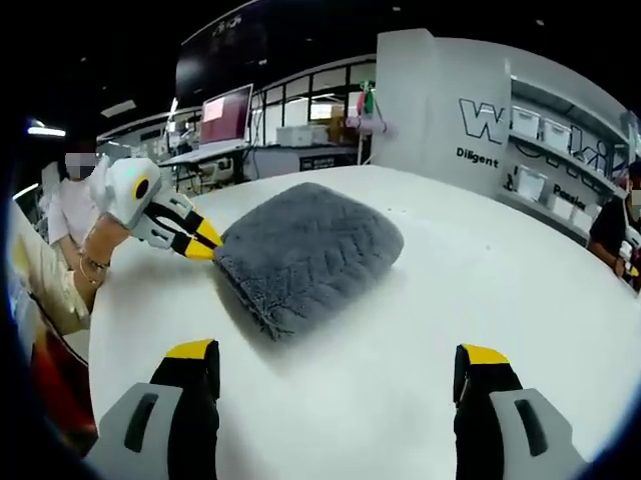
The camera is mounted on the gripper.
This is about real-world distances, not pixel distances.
distance between point (463, 174) and point (186, 136) - 16.4 feet
point (186, 136) vs point (463, 174) farther - point (186, 136)
depth to point (450, 255) - 1.0 feet
lens-to-point (402, 367) distance - 0.5 feet
depth reading for point (273, 362) - 0.5 feet
true distance point (276, 97) to point (450, 255) - 19.7 feet
